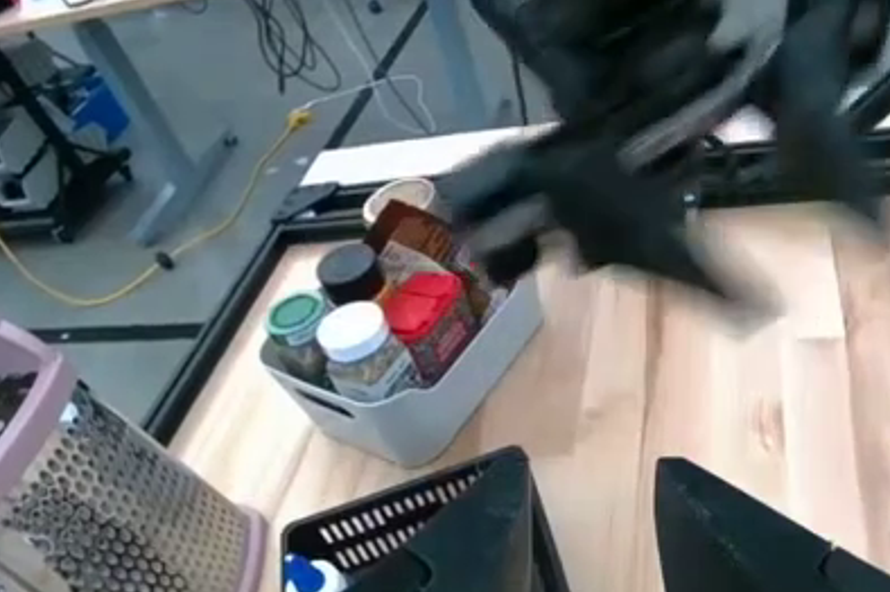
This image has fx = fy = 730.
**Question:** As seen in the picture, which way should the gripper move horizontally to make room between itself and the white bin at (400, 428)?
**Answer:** Right

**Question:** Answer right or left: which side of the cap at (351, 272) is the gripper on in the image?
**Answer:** Right

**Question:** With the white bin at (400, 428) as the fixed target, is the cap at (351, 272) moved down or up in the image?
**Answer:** Down

